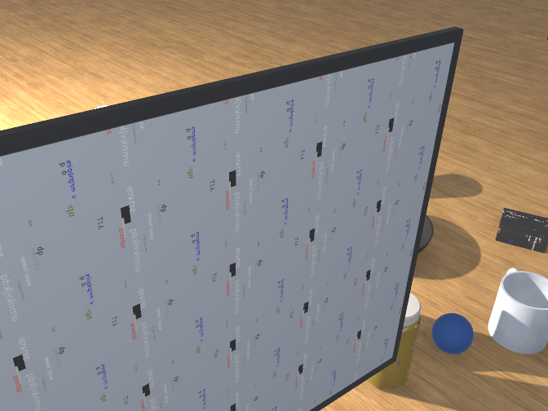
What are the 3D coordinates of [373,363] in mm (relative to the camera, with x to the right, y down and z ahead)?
(99, 158, 597)

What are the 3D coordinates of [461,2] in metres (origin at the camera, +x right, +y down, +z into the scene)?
(0.830, -0.903, 2.650)

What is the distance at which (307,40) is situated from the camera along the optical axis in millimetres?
2085

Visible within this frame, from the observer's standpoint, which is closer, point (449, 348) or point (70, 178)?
point (70, 178)

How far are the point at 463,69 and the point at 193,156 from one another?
1.718 metres

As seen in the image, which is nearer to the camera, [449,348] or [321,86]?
[321,86]

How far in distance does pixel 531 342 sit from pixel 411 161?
49.5 centimetres

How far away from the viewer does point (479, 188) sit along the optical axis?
4.090ft

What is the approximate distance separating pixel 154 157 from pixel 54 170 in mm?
54

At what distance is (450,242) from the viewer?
107.8cm

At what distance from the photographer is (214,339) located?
0.423 metres

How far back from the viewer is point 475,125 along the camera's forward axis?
1.521 m

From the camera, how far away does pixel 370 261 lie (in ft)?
1.666

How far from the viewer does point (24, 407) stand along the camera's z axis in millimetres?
343

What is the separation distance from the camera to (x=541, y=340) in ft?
2.760

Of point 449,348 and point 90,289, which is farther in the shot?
point 449,348

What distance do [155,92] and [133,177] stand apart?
1367 millimetres
